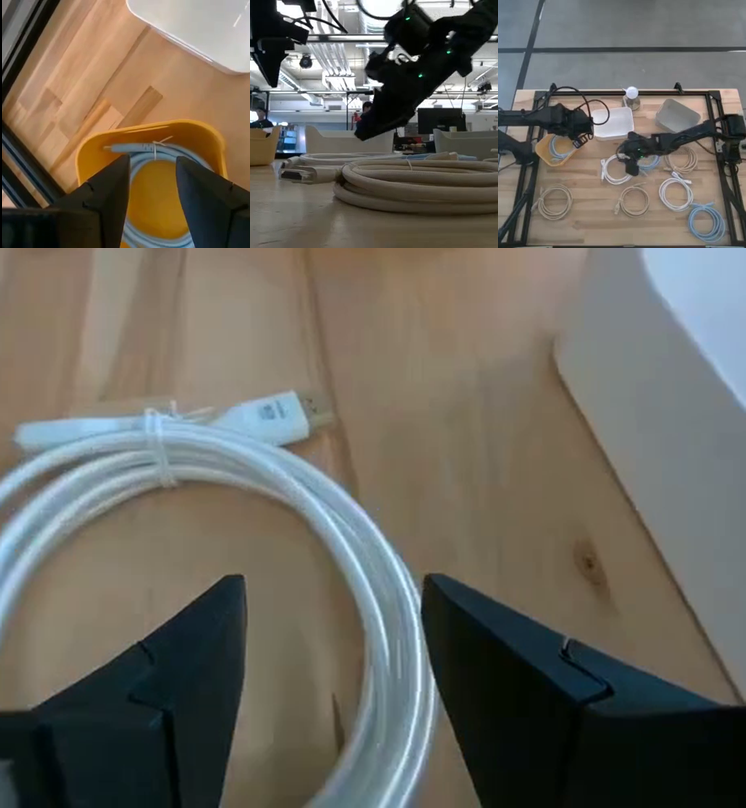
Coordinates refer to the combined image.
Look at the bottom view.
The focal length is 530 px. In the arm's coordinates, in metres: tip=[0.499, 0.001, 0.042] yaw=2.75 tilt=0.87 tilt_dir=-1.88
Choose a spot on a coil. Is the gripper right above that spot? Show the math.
Coil: pixel (215, 452)
Spot straight below the gripper: (350, 657)
Error right in the image ≈ -0.040 m
Error up in the image ≈ 0.063 m
Image right, in the arm's axes = (cos(yaw), sin(yaw)) = (cos(2.75), sin(2.75)) = (-0.924, 0.382)
Image up, in the arm's axes = (-sin(yaw), cos(yaw)) = (-0.382, -0.924)
Move = error right × image right + error up × image up = -0.040 × (-0.924, 0.382) + 0.063 × (-0.382, -0.924) = (0.013, -0.073) m
Target = tip + move = (0.499, 0.001) + (0.013, -0.073) = (0.512, -0.072) m
Length of the move = √(0.013² + (-0.073)²) = 0.074 m
Lined up (within 0.02 m)? 0.074 ≥ 0.02, so no
